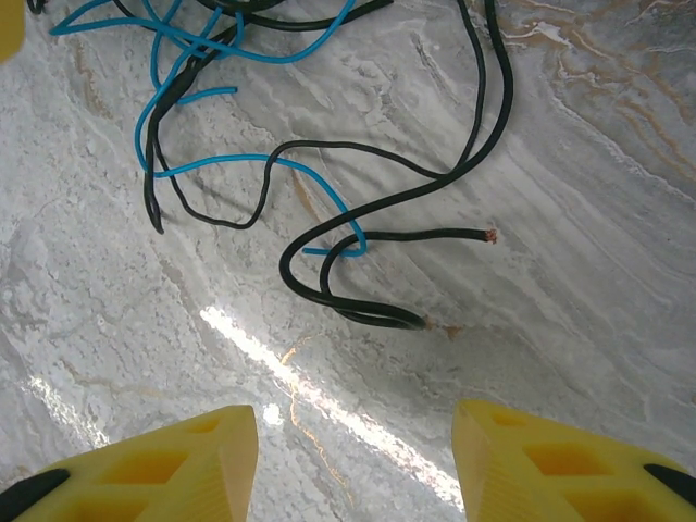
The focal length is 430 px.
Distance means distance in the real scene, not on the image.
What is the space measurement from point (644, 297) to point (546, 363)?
0.105 ft

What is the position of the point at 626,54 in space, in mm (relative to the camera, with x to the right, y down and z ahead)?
(76, -57, 116)

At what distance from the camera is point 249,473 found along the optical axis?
9.0 centimetres

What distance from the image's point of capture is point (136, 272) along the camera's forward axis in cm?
15.6

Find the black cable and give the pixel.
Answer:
(435,233)

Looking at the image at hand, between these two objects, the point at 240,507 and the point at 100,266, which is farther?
the point at 100,266

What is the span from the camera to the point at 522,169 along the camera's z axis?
123mm

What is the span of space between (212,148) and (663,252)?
0.142 m

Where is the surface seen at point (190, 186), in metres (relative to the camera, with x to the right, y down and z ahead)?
(-0.056, -0.027, 0.150)

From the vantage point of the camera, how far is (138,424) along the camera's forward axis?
157 mm

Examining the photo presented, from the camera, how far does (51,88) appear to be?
0.163 meters

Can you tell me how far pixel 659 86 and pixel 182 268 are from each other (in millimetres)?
157

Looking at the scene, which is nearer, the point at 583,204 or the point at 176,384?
the point at 583,204

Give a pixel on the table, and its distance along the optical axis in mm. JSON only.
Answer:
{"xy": [566, 152], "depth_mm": 120}

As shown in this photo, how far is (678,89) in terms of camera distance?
11.3 centimetres

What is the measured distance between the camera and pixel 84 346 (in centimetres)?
16.2

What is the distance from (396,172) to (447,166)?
0.016 m

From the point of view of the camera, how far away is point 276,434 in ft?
0.470

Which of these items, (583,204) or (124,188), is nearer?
(583,204)
